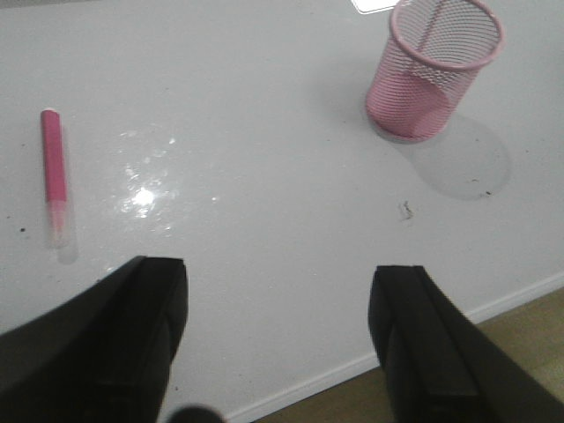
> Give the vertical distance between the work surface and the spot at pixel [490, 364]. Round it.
0.25 m
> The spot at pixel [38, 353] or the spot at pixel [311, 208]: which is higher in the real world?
the spot at pixel [38, 353]
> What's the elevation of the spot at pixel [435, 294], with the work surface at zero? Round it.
0.23 m
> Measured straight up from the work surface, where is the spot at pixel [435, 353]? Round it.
0.24 m
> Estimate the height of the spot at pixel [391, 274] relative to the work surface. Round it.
0.22 m
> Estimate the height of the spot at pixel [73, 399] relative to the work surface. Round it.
0.24 m
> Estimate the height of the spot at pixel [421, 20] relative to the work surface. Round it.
0.08 m
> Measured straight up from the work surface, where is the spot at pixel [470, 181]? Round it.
0.00 m
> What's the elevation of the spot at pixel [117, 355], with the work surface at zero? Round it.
0.24 m
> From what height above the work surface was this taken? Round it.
0.33 m
